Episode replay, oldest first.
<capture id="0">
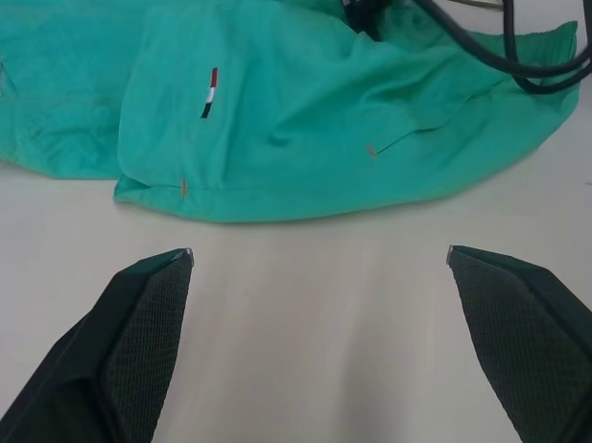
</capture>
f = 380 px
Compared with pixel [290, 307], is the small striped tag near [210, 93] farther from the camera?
Yes.
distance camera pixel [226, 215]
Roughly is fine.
Around 19 cm.
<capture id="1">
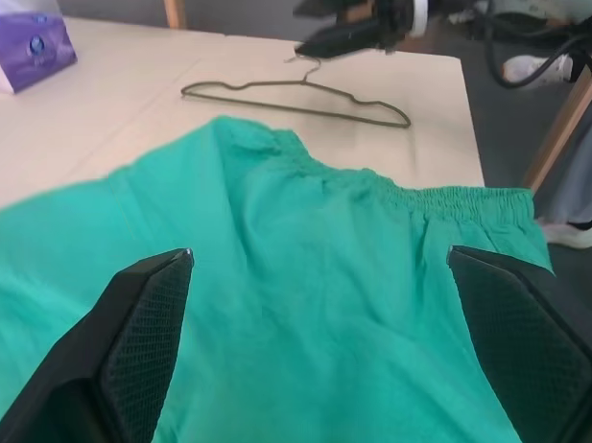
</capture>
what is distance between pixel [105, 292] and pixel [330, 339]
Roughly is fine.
roughly 14 cm
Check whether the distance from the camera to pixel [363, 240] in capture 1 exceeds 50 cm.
No.
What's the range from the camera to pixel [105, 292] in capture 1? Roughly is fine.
7 cm.
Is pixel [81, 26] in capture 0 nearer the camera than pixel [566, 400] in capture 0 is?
No.
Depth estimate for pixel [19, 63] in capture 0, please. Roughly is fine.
It's about 24 cm away.
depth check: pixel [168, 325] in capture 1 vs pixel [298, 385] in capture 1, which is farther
I think pixel [298, 385] in capture 1.
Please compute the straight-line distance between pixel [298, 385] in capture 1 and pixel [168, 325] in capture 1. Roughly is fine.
Looks like 11 cm.
